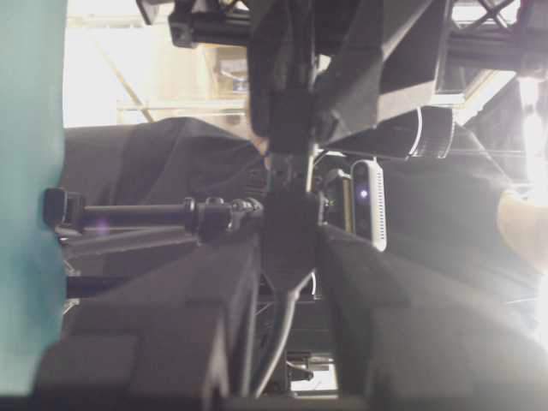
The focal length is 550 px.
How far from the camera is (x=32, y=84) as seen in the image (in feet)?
1.576

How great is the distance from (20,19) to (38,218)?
0.569 feet

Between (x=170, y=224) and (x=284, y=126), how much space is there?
1.490 ft

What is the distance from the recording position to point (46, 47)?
0.512m

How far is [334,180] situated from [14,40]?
31.3cm

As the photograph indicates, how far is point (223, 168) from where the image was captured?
122.2 centimetres

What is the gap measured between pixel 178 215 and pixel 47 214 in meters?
0.132

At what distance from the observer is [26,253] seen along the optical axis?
466mm

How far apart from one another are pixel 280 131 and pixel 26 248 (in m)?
0.385

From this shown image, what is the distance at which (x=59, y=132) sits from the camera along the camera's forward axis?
0.549 metres

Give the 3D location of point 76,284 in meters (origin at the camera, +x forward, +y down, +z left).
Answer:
(0.532, 0.080, 0.183)

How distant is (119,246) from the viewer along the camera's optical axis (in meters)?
0.746

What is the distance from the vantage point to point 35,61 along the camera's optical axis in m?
0.487

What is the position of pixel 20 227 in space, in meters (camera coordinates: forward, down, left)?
(0.458, 0.021, 0.205)

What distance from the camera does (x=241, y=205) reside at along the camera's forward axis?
2.009 ft

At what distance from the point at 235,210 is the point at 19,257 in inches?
9.05

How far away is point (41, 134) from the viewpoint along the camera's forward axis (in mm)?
502

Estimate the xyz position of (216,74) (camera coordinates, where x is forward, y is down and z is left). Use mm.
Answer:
(4799, -1130, 422)
